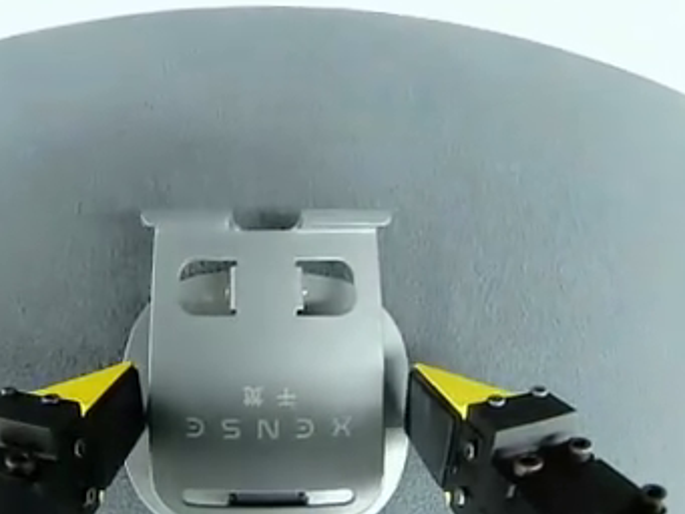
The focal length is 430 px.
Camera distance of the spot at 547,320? Close to 0.133 meters.
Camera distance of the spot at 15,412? Close to 0.058 meters.
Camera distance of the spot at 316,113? Close to 0.135 meters.
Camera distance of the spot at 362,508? Close to 0.094 meters.
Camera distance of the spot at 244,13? Close to 0.140 meters.
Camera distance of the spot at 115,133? Close to 0.122 meters.
